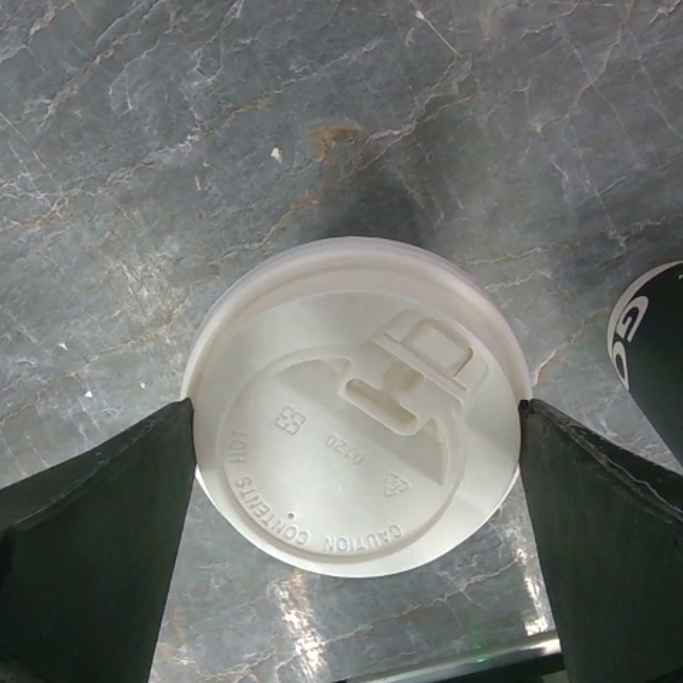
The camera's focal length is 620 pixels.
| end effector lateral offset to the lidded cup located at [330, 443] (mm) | left 6 |
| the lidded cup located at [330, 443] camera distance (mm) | 150 |
